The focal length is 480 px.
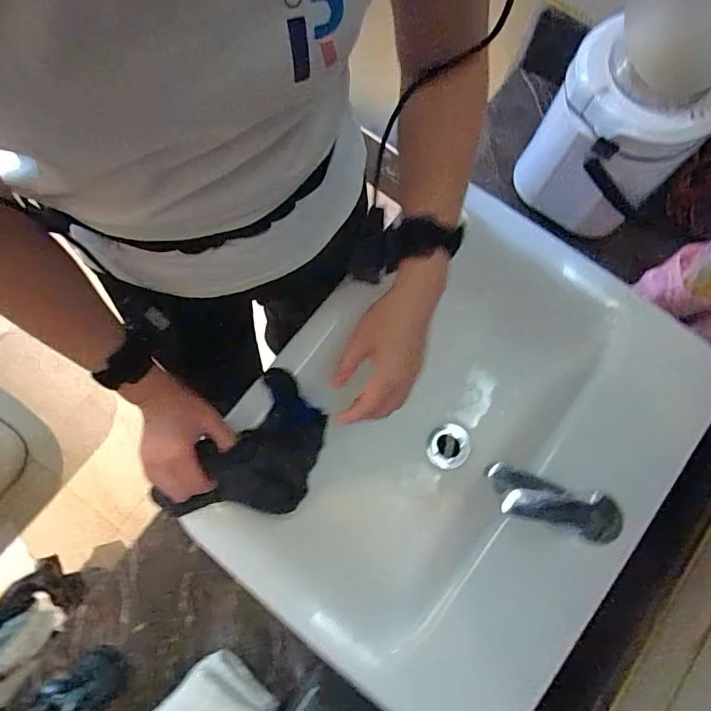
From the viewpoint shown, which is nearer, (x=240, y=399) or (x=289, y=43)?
(x=289, y=43)

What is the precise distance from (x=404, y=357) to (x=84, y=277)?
0.986ft

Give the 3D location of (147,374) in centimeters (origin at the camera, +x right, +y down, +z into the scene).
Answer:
(-20.4, 1.9, 47.5)

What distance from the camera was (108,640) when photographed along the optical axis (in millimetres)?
570

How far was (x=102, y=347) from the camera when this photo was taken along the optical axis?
18.01 inches

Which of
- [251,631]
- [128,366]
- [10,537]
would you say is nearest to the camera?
[128,366]

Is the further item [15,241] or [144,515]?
[144,515]

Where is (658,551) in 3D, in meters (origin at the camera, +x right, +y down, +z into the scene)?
(0.353, 0.228, 0.563)

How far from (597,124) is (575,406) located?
32.4 centimetres

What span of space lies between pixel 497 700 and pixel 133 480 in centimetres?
104.1

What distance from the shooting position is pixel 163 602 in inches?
23.23

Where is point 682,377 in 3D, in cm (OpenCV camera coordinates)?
(37.1, 2.5, 54.9)

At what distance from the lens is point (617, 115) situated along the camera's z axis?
51.3cm

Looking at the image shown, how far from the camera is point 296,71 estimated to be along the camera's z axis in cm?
25.5

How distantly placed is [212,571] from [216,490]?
6.85 inches

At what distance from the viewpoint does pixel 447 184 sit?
1.380 ft

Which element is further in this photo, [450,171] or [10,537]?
[10,537]

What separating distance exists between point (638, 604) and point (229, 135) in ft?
2.05

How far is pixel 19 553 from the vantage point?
116.1 centimetres

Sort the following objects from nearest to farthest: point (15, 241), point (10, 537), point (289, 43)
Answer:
point (289, 43), point (15, 241), point (10, 537)

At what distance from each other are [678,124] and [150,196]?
0.51 metres

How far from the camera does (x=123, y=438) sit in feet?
4.16

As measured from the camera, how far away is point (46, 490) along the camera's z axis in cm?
120.8
